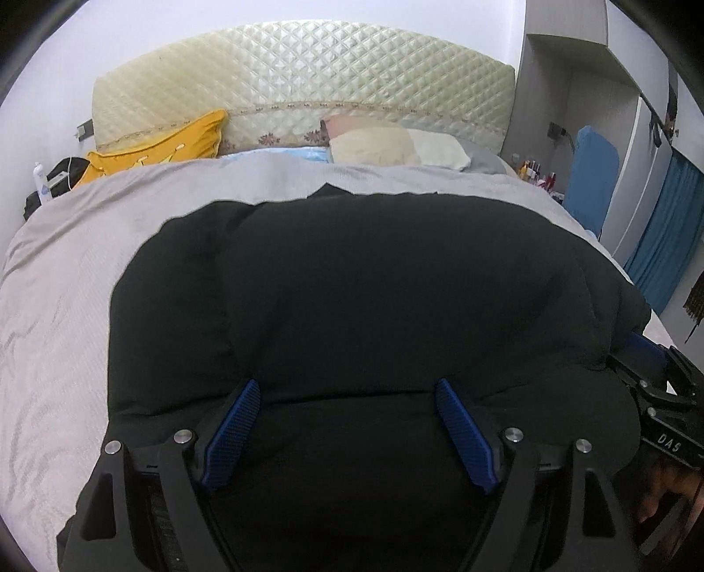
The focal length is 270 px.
Need the farther of the surface at (498, 196) and the surface at (415, 434) from the camera.
the surface at (498, 196)
Distance from camera: which is greater, the surface at (201, 144) or the surface at (322, 432)?
the surface at (201, 144)
What's the camera depth reading for the surface at (401, 326)? No need to be exact. Spell it out.
ten centimetres
distance from camera to the surface at (361, 455)? No need to be exact. Spell it out.
nine centimetres
